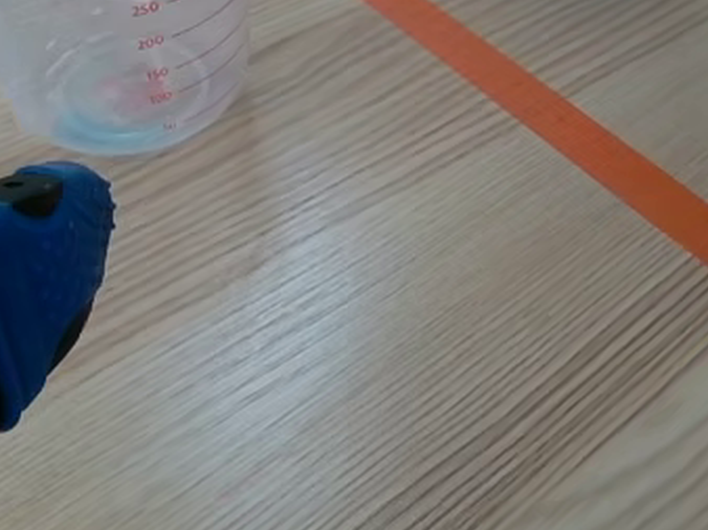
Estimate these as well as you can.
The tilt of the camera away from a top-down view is 38°.
